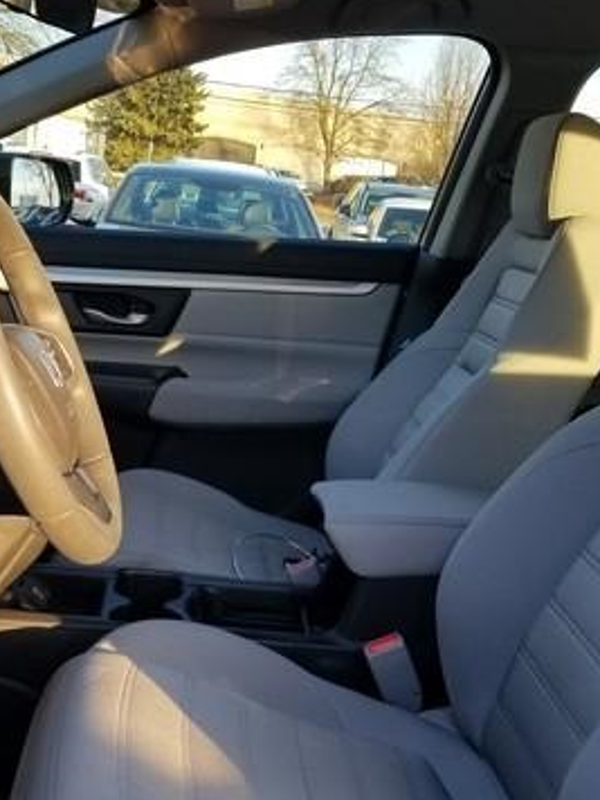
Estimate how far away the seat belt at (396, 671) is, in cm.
128.8
